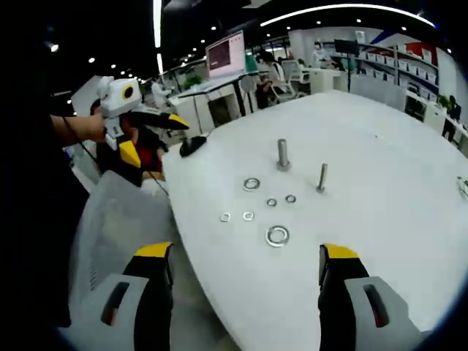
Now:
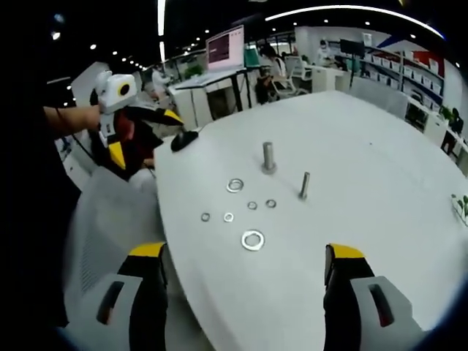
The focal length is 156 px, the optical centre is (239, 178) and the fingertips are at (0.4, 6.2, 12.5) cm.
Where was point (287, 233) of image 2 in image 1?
[309, 226]
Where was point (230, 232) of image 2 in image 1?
[252, 230]
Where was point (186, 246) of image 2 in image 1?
[207, 246]
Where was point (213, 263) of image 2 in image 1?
[236, 261]
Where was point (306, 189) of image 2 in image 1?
[324, 182]
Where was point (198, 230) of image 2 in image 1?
[217, 231]
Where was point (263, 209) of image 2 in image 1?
[283, 205]
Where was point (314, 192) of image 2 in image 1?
[332, 184]
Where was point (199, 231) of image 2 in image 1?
[218, 231]
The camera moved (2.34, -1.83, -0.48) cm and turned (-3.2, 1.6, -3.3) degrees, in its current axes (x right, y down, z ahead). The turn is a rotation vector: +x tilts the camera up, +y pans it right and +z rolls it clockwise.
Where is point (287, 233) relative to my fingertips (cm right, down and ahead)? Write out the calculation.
Same point in image 1: (309, 226)
Lens distortion: too large to triangulate
Depth by eye ≈ 22.1 cm
Right of the camera ≈ 7.3 cm
Down from the camera ≈ 8.4 cm
From the fingertips = (right, down, depth) - fingertips = (7.3, 8.4, 22.1) - (0.4, 6.2, 12.5) = (6.9, 2.2, 9.6) cm
If I closed now, would that point be between the fingertips? no
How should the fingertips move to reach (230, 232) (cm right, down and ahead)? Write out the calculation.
Same point in image 1: (252, 230)
Lens distortion: small
Without the rotation = (252, 230) rotated by (3.2, -1.6, 3.3) degrees = (245, 221)
Disparity in x = 245 - 230 = 15 px
Pixels from centre = 245 - 239 = 6 px
Depth = (focal length * move right - pixels from centre * move ahead) / disparity = (156 * 2.34 - 6 * (-0.48)) / 15 = (365.04 - (-2.88)) / 15 = 367.92 / 15 = 24.5 cm
Right of the camera ≈ -1.4 cm
Down from the camera ≈ 8.8 cm
From the fingertips = (right, down, depth) - fingertips = (-1.4, 8.8, 24.5) - (0.4, 6.2, 12.5) = (-1.8, 2.6, 12.0) cm
If I closed now, would that point be between the fingertips? no
